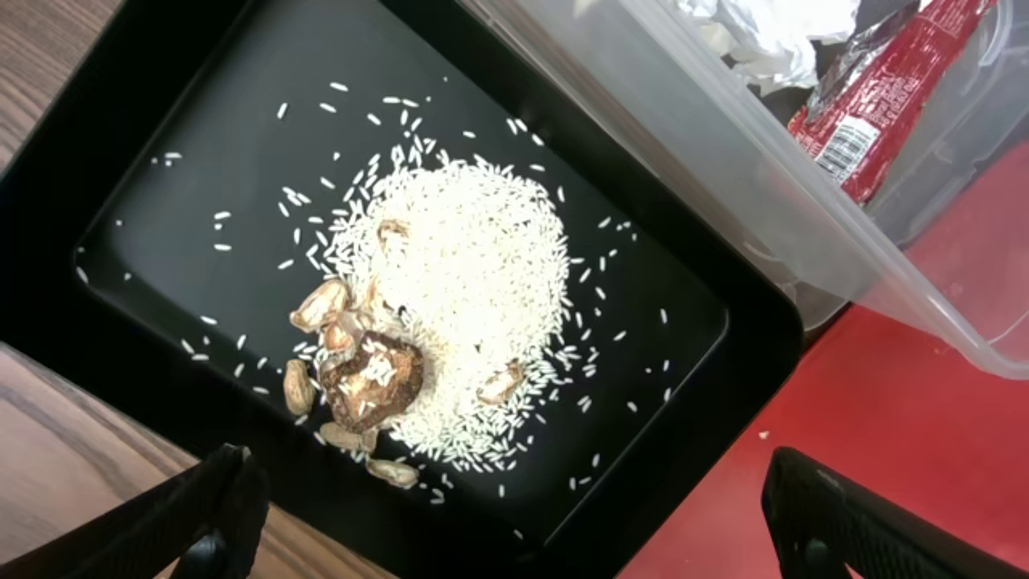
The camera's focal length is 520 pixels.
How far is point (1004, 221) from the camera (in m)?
0.243
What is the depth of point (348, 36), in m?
0.206
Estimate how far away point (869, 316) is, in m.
0.256
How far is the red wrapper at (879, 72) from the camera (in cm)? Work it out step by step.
Physical span ≈ 4.1 cm
Edge pixels: (845, 51), (925, 101)
Apparent span = sqrt((925 - 845)^2 + (101 - 51)^2) = 94 px
Depth = focal length * physical span / apparent span = 520 * 4.1 / 94 = 22.7 cm
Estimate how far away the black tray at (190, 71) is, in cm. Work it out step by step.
Physical span ≈ 27.2 cm
Edge pixels: (73, 79), (713, 461)
Apparent span = sqrt((713 - 73)^2 + (461 - 79)^2) = 745 px
Depth = focal length * physical span / apparent span = 520 * 27.2 / 745 = 19.0 cm
